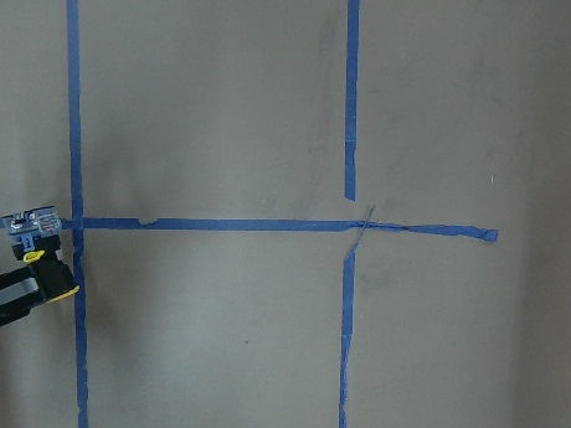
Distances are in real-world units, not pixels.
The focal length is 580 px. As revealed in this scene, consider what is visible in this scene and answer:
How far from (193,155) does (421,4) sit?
0.241 metres

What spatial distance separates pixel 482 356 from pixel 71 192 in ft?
1.326

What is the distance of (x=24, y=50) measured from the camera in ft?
1.722

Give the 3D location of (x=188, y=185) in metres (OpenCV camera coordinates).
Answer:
(-0.087, -0.025, 0.527)

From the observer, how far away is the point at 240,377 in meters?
0.534

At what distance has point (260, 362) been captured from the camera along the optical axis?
53.2cm

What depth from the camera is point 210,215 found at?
1.729ft

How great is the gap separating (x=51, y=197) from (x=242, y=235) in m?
0.173

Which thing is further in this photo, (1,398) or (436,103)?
(1,398)

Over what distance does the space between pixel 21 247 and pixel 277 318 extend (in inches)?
8.62

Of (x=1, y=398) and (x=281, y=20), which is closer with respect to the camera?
(x=281, y=20)

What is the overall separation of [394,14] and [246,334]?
316 mm

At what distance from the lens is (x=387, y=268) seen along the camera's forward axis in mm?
522

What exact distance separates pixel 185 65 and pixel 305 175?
14.2 cm

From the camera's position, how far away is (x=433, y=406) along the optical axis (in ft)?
1.730

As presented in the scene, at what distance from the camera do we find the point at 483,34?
1.653 feet

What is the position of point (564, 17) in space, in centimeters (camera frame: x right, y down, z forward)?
(24.6, -17.4, 49.9)

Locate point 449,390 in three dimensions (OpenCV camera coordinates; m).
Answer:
(0.154, 0.166, 0.526)

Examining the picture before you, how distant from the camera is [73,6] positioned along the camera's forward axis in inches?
20.47

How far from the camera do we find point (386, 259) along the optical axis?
52.1 centimetres
